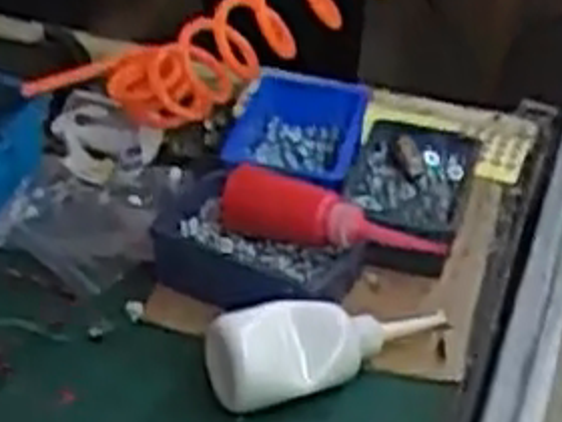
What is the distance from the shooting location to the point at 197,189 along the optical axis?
1.038 meters

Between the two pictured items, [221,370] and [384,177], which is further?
[384,177]

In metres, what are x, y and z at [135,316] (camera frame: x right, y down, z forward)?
(-0.106, 0.077, 0.954)

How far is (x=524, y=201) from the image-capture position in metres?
1.166

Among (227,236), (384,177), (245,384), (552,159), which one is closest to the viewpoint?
(245,384)

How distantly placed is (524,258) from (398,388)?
0.276 metres

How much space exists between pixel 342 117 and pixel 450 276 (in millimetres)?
195

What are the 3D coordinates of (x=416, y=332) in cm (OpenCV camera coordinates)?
(9.8, 8.8, 93.9)

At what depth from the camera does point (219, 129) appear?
1.242 meters

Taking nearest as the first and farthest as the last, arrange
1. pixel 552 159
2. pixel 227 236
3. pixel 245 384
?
pixel 245 384, pixel 227 236, pixel 552 159

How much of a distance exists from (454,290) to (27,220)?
13.80 inches

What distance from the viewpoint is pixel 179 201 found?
3.452 feet

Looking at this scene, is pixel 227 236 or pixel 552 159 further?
pixel 552 159

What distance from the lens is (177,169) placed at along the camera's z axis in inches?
42.55

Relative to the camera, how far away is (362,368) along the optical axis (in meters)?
0.914

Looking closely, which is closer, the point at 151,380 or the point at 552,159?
the point at 151,380

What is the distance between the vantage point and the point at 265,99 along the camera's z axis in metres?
1.257

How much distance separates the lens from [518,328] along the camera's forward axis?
1014 millimetres

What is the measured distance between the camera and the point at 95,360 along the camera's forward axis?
0.906 meters

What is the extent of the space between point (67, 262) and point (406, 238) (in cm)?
27.4

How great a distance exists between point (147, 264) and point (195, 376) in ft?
0.453

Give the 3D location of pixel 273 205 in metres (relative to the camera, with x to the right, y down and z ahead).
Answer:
(-0.005, -0.004, 1.009)

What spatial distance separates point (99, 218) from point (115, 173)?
0.174 ft
